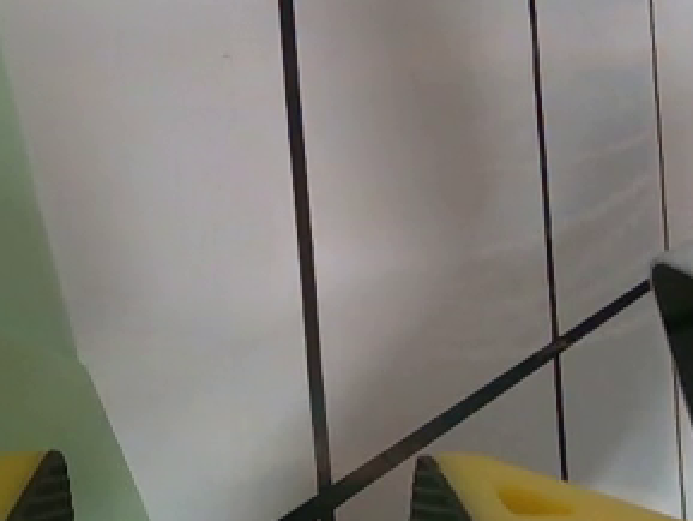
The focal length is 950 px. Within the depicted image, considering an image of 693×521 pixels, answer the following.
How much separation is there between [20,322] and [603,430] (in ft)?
0.662

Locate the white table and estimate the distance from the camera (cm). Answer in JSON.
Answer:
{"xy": [423, 49], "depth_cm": 18.0}

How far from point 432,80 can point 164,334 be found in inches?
3.36

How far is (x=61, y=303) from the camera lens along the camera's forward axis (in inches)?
4.08

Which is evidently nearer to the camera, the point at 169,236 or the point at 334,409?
the point at 169,236

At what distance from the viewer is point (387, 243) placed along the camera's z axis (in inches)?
6.67

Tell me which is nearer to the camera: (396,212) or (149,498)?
(149,498)

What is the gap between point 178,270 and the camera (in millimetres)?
124

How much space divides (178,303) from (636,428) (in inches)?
7.93

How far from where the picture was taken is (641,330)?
29.7 centimetres

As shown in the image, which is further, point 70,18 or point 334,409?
point 334,409

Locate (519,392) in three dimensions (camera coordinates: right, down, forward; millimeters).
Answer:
(37, 28, 220)

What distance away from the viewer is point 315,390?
0.499ft

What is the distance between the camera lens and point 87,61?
0.109 m

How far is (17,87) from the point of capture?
101 millimetres

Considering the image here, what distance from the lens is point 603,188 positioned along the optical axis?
0.268m

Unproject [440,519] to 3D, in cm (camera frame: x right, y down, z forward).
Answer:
(0.8, 2.2, 8.5)

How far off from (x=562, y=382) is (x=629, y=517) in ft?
0.536
